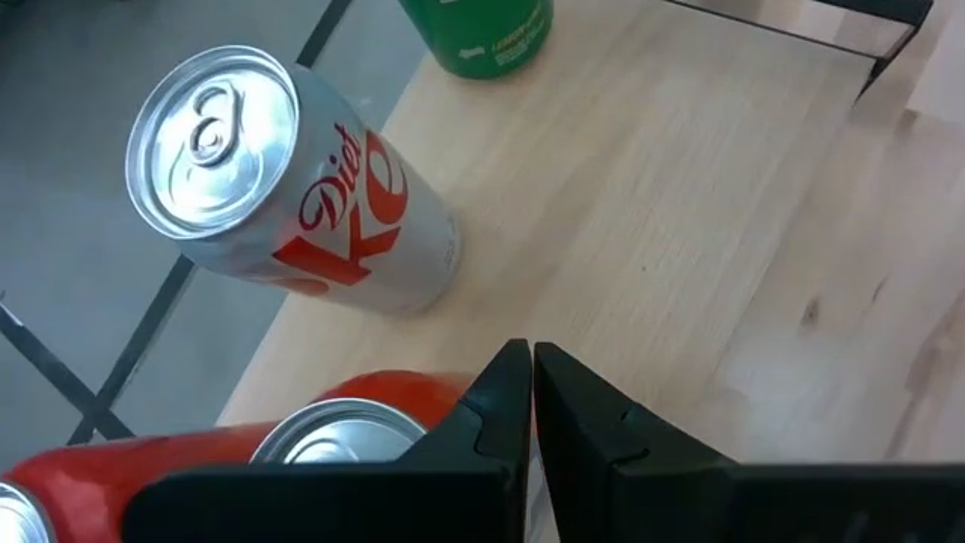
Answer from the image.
nearest pick (the shelf board at pixel [680, 227], the Diet Coke can at pixel [287, 180]): the Diet Coke can
grip width for the Diet Coke can at pixel [287, 180]: 0.056 meters
physical length of the Diet Coke can at pixel [287, 180]: 0.123 meters
